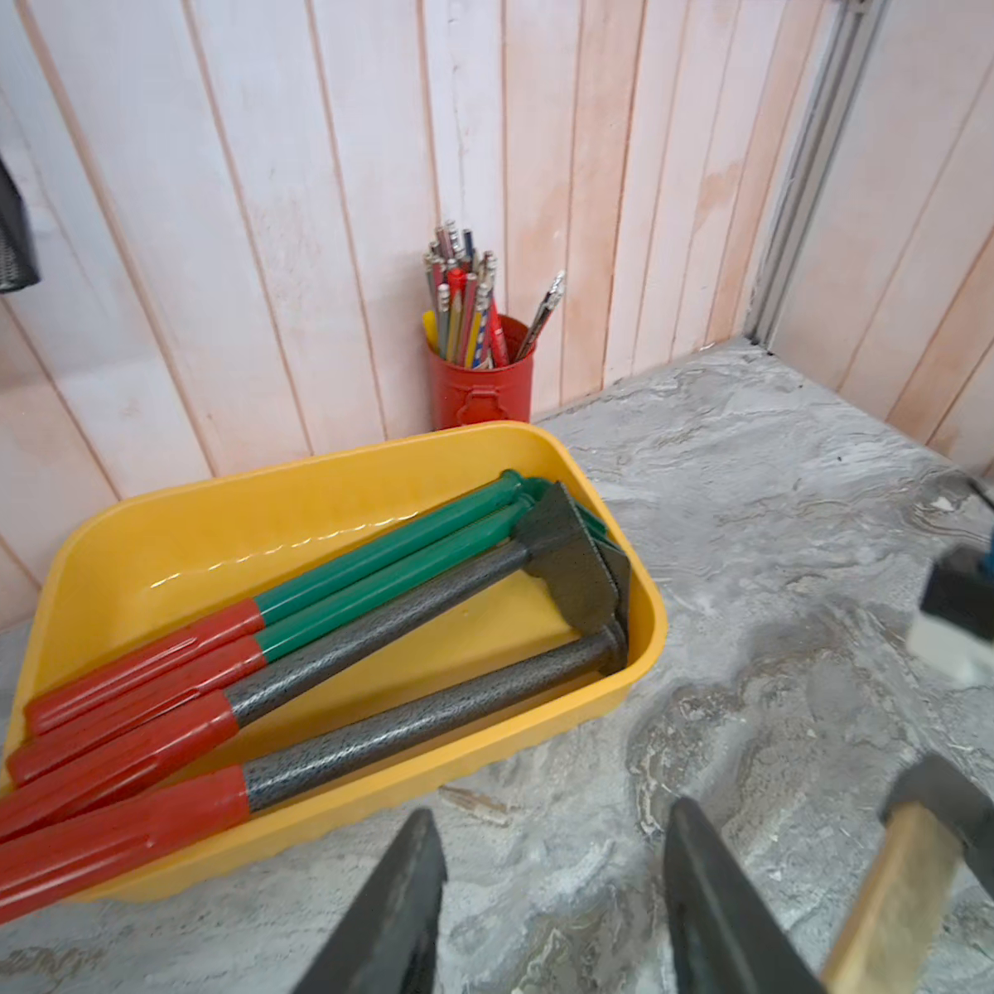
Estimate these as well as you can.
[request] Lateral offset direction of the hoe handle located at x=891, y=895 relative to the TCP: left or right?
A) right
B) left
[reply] A
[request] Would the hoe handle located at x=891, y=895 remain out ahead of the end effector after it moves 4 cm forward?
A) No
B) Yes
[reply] B
